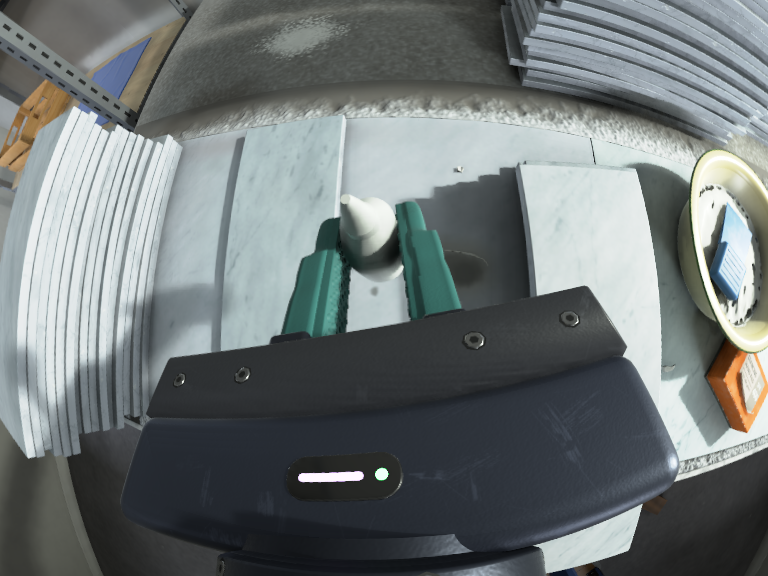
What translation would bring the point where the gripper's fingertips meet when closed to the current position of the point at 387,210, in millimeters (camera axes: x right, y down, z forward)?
(7, -3, -22)

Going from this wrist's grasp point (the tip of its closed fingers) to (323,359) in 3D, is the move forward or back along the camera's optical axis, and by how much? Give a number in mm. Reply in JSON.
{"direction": "back", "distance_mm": 85}

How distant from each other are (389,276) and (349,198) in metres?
0.058

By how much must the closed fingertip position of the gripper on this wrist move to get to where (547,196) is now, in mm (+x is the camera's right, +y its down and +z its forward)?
(113, -32, 38)

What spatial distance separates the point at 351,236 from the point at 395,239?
20 millimetres

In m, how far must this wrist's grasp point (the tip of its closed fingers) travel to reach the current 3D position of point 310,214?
0.119

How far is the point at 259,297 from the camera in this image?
0.249 metres

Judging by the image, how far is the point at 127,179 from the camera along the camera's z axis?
0.784ft

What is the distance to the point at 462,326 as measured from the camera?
0.208 feet

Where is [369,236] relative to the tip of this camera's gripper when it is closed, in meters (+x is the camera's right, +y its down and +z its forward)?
(0.000, 0.010, -0.034)

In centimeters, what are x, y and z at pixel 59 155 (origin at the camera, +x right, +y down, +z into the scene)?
(-26.9, -11.0, 15.2)

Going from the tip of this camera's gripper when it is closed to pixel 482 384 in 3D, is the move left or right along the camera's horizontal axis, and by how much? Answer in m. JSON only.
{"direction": "right", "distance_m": 0.022}

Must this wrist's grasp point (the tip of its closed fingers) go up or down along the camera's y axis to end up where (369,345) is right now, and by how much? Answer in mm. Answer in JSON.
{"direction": "down", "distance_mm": 40}

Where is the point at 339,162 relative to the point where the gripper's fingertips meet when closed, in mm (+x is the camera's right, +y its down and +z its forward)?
(-32, -77, 104)

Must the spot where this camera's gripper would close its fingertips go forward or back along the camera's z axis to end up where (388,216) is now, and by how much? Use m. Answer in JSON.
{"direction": "back", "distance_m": 0.023}

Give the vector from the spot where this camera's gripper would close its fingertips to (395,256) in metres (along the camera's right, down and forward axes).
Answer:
(0.010, 0.016, -0.021)

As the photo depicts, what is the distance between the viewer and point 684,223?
194 millimetres

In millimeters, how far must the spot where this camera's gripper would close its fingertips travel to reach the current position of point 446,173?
133

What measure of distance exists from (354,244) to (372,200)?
0.85 inches

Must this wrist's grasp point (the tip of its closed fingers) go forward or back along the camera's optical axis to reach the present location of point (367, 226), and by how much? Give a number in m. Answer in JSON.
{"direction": "back", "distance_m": 0.041}
